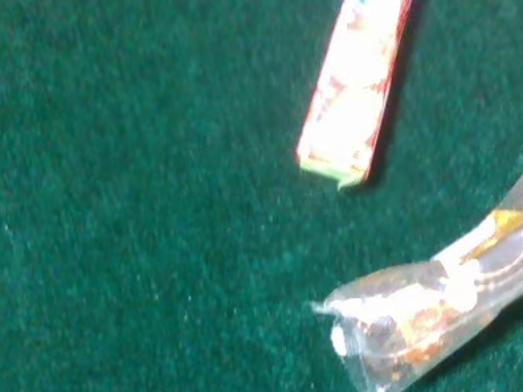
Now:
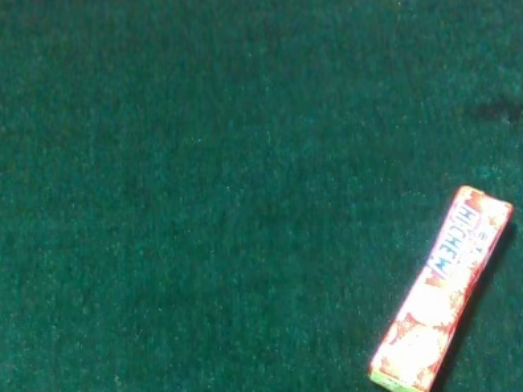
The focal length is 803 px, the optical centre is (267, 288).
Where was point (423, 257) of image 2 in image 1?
out of view
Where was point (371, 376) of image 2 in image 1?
[300, 165]
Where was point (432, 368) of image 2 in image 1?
[369, 143]
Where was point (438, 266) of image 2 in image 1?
[360, 2]
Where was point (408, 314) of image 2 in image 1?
[331, 78]
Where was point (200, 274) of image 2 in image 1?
[71, 72]
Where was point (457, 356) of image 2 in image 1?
[397, 114]
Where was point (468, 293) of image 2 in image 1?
[400, 29]
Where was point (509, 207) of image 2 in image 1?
out of view
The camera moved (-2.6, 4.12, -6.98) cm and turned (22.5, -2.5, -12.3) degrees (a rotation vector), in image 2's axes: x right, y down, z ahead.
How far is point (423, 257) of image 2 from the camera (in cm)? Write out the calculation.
In image 1: out of view, so can't triangulate
Estimated depth ≈ 44.0 cm
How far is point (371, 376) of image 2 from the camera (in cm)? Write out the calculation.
In image 1: (300, 165)
Lens distortion: small
Corrected for the turn = (300, 165) rotated by (-22.5, 2.5, 12.3) degrees = (328, 497)
Shift in y = 497 − 376 = 121 px
Pixels from centre = 497 − 288 = 209 px
Depth = (focal length × move down − pixels from centre × move ahead) ÷ shift = (803 × 4.12 − 209 × (-6.98)) ÷ 121 = (3308.36 − (-1458.82)) ÷ 121 = 4767.18 ÷ 121 = 39.4 cm
